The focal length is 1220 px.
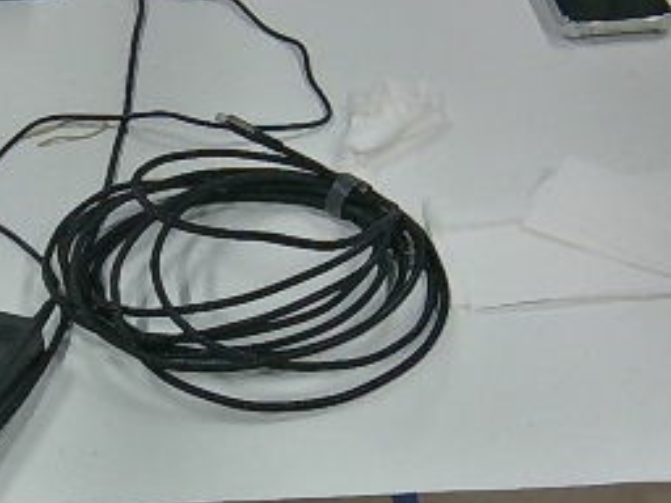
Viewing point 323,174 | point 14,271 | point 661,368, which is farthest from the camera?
point 323,174

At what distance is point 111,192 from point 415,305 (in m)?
0.201

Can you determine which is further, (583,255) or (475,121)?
(475,121)

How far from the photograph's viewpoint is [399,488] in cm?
59.6

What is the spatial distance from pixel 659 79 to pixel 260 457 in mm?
426

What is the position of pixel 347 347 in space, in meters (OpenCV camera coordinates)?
(0.006, 0.052, 0.666)

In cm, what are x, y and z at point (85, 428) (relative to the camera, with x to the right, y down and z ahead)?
(-12.9, 9.1, 61.7)

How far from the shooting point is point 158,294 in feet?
2.223

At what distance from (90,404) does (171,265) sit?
0.381 ft

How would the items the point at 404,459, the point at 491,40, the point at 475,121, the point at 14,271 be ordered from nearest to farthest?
the point at 404,459 < the point at 14,271 < the point at 475,121 < the point at 491,40

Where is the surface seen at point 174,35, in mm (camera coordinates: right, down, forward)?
(-122, -164, 936)

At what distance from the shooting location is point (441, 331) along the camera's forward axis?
2.228 feet

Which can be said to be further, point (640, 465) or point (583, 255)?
point (583, 255)

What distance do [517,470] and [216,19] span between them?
0.483 metres

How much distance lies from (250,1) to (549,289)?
392 millimetres

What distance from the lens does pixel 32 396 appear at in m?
0.634

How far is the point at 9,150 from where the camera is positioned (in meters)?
0.817

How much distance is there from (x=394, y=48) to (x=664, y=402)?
372mm

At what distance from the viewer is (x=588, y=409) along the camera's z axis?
25.08 inches

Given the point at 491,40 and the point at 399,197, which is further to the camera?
the point at 491,40

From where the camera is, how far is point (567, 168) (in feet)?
2.606

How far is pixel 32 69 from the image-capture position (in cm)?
90.0

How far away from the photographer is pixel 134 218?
2.436ft
